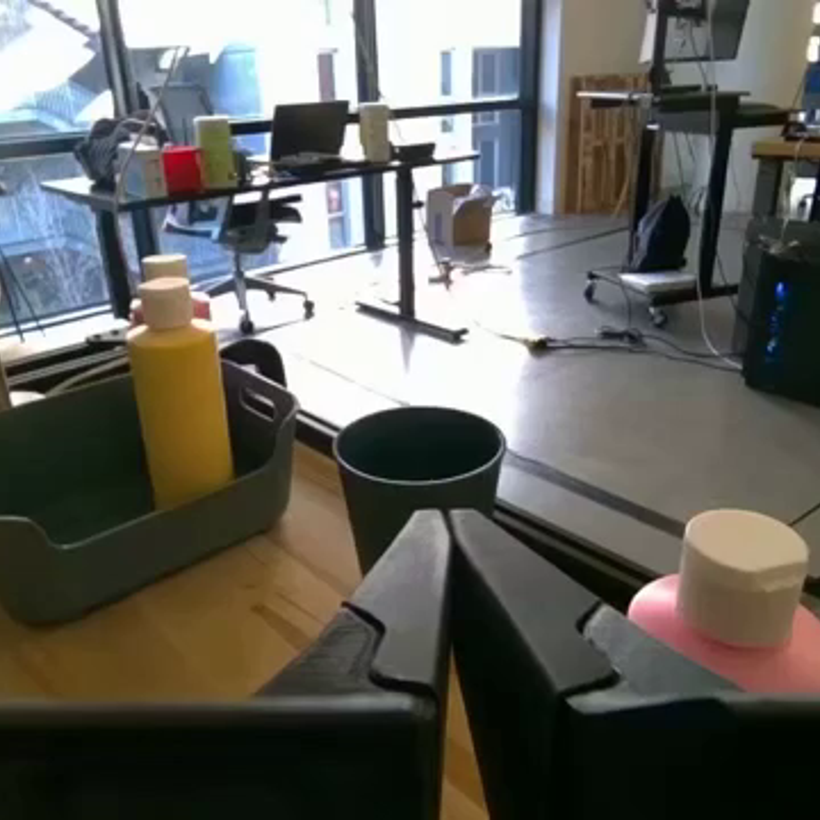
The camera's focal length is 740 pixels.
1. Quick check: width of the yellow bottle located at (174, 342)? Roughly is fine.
Roughly 2in.
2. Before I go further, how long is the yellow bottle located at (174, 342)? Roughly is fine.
Maybe 5in.
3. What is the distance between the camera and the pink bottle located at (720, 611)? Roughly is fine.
It's 7in away.
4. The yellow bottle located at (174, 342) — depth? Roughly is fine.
Close to 16in.
